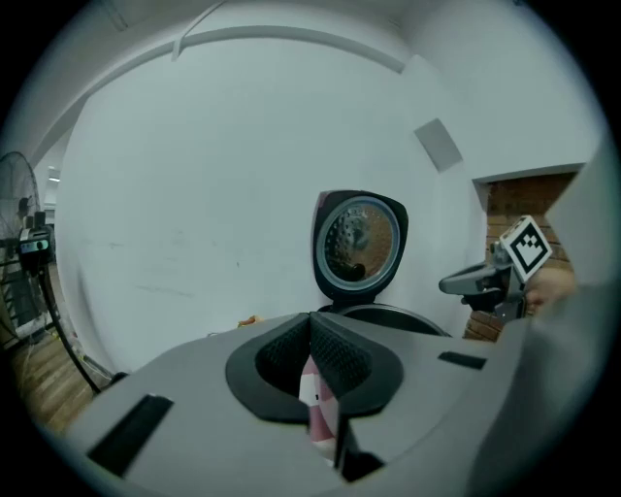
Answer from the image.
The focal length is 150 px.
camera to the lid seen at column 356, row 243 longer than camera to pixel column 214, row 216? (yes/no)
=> No
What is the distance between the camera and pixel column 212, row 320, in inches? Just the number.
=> 16.5
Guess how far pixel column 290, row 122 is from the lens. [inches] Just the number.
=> 15.8
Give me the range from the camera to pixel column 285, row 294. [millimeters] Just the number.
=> 458
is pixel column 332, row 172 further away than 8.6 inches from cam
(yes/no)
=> Yes
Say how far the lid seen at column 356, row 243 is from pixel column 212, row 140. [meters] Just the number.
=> 0.543
